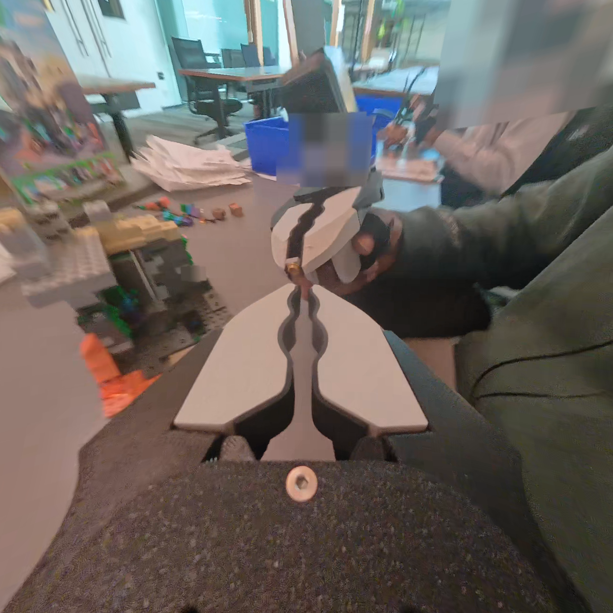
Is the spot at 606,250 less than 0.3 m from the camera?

yes

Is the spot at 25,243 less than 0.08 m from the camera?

no

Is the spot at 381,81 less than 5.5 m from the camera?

yes

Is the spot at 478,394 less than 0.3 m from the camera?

yes

